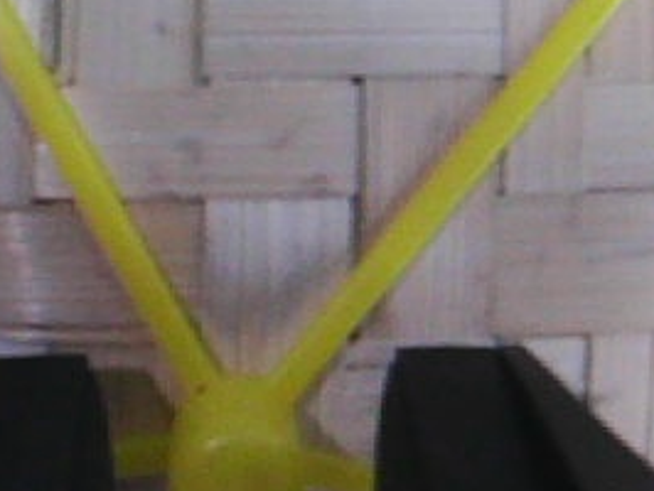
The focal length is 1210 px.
depth to the lid seen at x=254, y=47 = 5.1 in
camera-to-point x=308, y=310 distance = 5.4 in
viewer distance to point x=70, y=290 = 5.2 in
